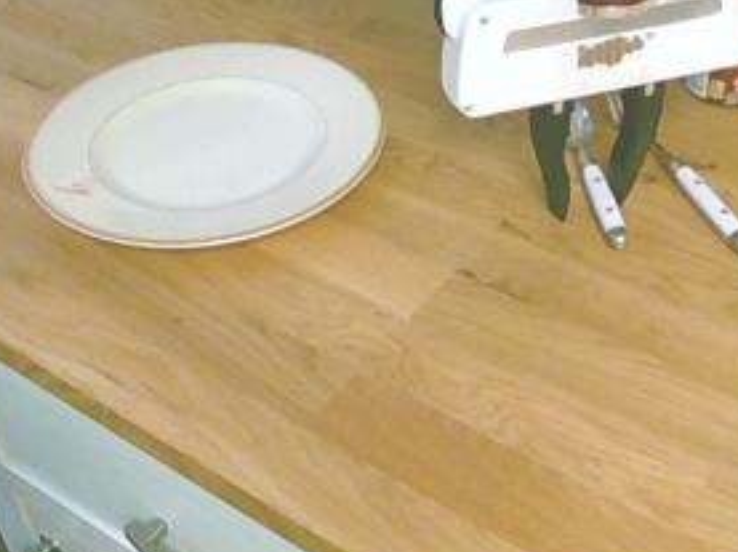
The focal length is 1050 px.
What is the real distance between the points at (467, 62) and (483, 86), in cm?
2.0
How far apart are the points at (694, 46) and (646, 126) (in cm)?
6.1
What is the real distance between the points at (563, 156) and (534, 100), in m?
0.055
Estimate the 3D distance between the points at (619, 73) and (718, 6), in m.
0.071
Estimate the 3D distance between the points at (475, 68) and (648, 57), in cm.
11.0
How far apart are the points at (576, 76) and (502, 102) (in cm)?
4.8
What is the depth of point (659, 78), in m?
0.643
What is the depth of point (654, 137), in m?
0.676
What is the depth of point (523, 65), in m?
0.607
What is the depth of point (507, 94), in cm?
61.5
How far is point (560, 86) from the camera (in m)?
0.623
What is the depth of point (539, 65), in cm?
61.1
